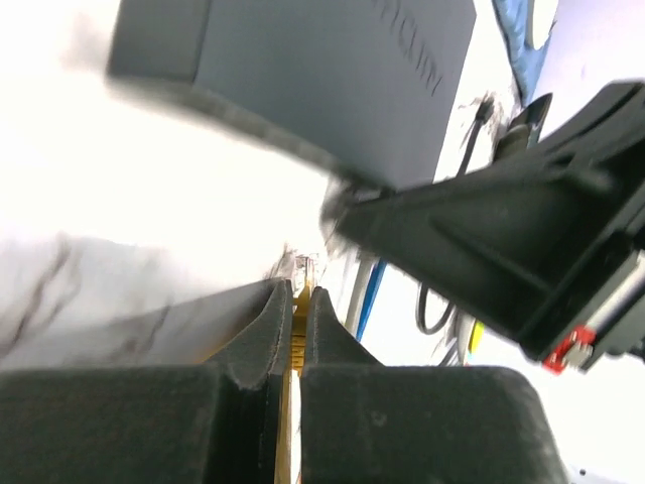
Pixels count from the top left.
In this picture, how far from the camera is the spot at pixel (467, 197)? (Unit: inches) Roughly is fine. Approx. 6 in.
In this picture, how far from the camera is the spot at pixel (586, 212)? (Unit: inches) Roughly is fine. Approx. 5 in.
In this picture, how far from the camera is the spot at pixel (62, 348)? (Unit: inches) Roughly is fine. Approx. 3 in.
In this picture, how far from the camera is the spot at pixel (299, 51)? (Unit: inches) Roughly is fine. Approx. 3 in.
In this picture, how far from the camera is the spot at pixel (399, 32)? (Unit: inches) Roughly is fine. Approx. 5 in.
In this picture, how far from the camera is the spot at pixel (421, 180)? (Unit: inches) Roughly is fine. Approx. 7 in.
